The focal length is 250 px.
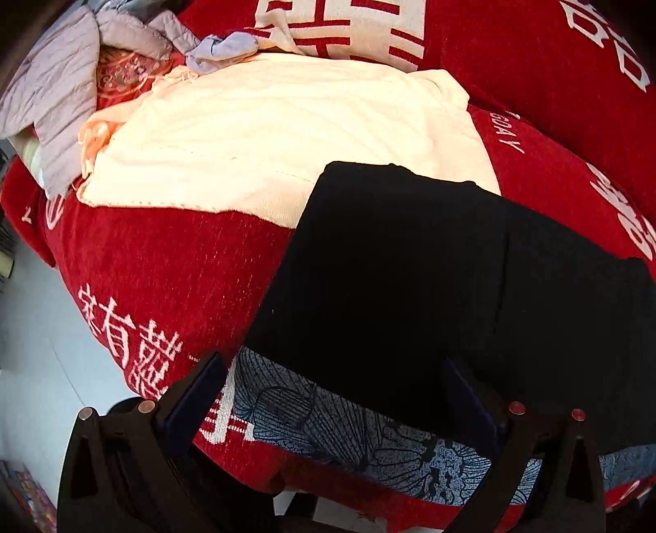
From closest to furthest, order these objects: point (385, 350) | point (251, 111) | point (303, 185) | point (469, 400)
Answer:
1. point (469, 400)
2. point (385, 350)
3. point (303, 185)
4. point (251, 111)

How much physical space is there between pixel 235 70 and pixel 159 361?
40.2 centimetres

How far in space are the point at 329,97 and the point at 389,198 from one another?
0.173m

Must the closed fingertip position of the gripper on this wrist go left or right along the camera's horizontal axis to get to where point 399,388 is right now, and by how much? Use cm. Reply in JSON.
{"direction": "right", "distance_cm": 3.1}

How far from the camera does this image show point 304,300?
0.400ft

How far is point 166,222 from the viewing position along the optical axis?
0.159m

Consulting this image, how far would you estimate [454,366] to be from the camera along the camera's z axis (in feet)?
0.295

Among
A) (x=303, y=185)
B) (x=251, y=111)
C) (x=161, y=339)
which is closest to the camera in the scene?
(x=161, y=339)

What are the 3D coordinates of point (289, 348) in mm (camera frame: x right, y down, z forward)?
(-19, 33, 114)

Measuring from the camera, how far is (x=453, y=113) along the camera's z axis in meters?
0.229

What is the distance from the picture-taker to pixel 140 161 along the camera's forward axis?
0.618ft

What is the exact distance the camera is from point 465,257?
118mm

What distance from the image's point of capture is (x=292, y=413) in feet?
0.347

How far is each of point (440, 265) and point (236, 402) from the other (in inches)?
5.02

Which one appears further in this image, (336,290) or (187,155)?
(187,155)

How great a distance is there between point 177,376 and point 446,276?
161mm

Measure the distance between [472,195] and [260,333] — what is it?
14.6 cm

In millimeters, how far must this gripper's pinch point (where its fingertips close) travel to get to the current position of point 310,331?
20

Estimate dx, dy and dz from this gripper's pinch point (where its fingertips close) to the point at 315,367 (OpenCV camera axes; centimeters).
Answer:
(-0.6, 0.6, -2.1)

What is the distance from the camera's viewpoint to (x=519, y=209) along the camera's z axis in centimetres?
12.6

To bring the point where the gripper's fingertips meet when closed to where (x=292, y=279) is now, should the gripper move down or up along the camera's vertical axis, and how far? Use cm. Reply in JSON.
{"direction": "up", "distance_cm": 3.4}

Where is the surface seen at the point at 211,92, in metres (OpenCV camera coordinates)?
(-0.157, -0.246, 0.239)

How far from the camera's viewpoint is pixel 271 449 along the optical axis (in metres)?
0.112

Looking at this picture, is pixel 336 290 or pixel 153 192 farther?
pixel 153 192

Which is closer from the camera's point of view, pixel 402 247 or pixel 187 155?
pixel 402 247

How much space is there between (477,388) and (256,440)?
0.368 ft

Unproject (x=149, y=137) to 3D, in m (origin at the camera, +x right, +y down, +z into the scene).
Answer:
(-0.210, -0.164, 0.203)
